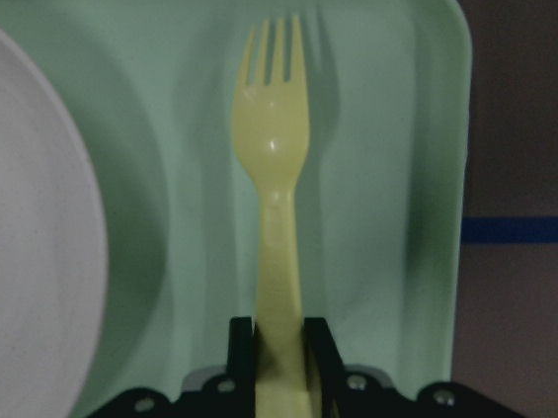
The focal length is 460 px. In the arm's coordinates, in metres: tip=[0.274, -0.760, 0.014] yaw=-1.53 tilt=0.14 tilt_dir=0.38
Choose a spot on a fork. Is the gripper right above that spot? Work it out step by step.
Fork: at (269, 119)
Where the gripper would land: (278, 347)
Gap right in the image ~ -0.001 m
Gap up in the image ~ 0.079 m
Image right, in the arm's axes = (cos(yaw), sin(yaw)) = (cos(-1.53), sin(-1.53)) = (0.041, -0.999)
Image up, in the arm's axes = (-sin(yaw), cos(yaw)) = (0.999, 0.041)
Move = gap right * image right + gap up * image up = -0.001 * (0.041, -0.999) + 0.079 * (0.999, 0.041) = (0.079, 0.004) m
New position = tip + move = (0.274, -0.760) + (0.079, 0.004) = (0.353, -0.756) m
Distance to move = sqrt(0.079**2 + 0.004**2) = 0.079 m
Lined up (within 0.02 m)? 0.079 >= 0.02, so no
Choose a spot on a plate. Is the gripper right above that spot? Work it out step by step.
Plate: at (17, 232)
Where the gripper would land: (278, 347)
Gap right in the image ~ -0.096 m
Gap up in the image ~ 0.042 m
Image right, in the arm's axes = (cos(yaw), sin(yaw)) = (cos(-1.53), sin(-1.53)) = (0.041, -0.999)
Image up, in the arm's axes = (-sin(yaw), cos(yaw)) = (0.999, 0.041)
Move = gap right * image right + gap up * image up = -0.096 * (0.041, -0.999) + 0.042 * (0.999, 0.041) = (0.038, 0.098) m
New position = tip + move = (0.274, -0.760) + (0.038, 0.098) = (0.312, -0.662) m
Distance to move = sqrt(0.038**2 + 0.098**2) = 0.105 m
Lined up (within 0.02 m)? 0.105 >= 0.02, so no
